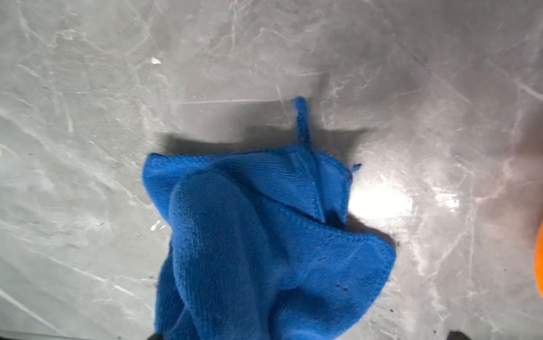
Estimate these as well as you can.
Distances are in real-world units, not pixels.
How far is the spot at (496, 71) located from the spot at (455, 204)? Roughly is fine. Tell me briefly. Looks like 7cm.
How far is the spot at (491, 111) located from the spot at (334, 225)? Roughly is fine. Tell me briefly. Looks like 10cm.
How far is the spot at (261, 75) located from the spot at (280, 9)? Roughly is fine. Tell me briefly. Looks like 3cm.
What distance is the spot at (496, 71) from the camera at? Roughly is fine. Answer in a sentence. The spot at (496, 71) sits about 13cm away.
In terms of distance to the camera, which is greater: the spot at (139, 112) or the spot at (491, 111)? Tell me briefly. The spot at (139, 112), by depth.
